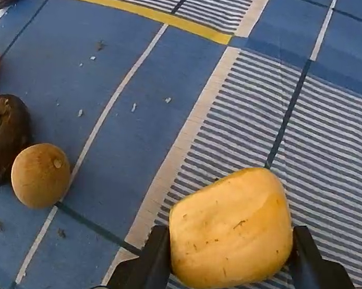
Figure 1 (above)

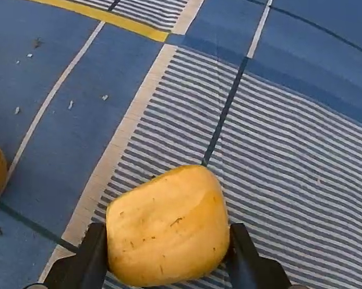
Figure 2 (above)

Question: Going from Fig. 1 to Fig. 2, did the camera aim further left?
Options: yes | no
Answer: no

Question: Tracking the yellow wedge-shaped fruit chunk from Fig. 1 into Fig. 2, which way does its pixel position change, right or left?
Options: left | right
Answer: left

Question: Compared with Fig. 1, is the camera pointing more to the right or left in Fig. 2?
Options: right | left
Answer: right

